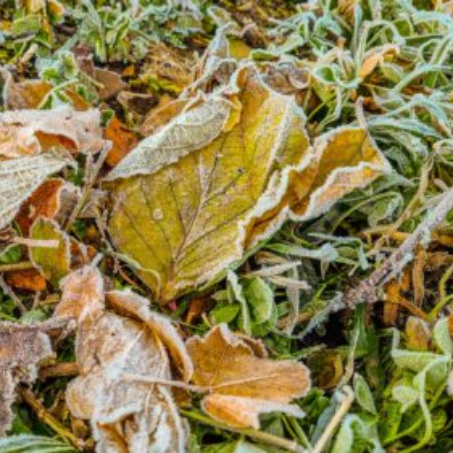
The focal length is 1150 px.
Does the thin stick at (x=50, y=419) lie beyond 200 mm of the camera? yes
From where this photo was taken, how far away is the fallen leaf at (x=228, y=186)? about 456 mm
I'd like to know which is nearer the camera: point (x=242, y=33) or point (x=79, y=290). point (x=79, y=290)
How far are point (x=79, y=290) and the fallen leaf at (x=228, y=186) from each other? about 77 mm
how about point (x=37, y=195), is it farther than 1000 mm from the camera no
